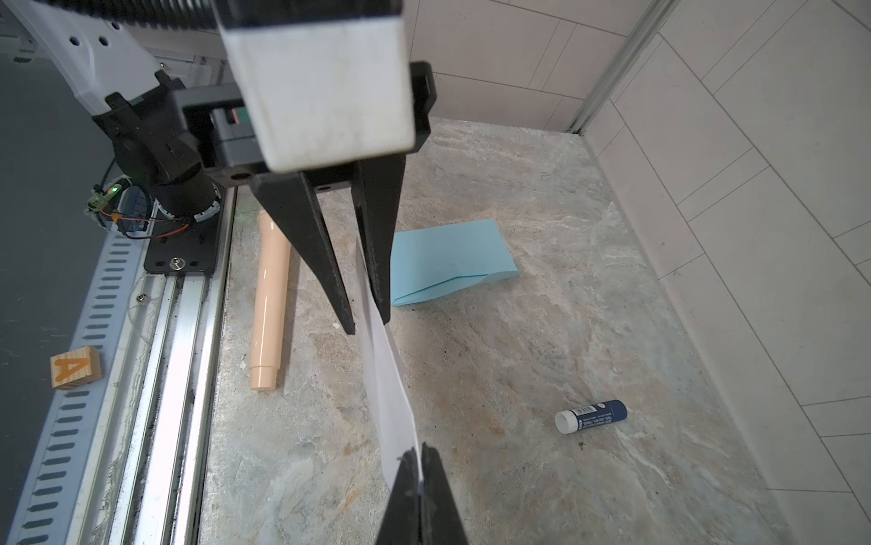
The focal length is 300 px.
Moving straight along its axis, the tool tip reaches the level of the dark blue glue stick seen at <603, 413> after 9 in.
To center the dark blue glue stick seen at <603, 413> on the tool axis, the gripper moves 10 in to the right and 9 in down.
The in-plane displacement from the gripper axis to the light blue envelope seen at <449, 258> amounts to 2 in to the right and 3 in down.
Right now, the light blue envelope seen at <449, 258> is 16 in from the gripper tips.
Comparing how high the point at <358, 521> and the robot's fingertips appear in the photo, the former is lower.
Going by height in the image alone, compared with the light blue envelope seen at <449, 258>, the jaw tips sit lower.
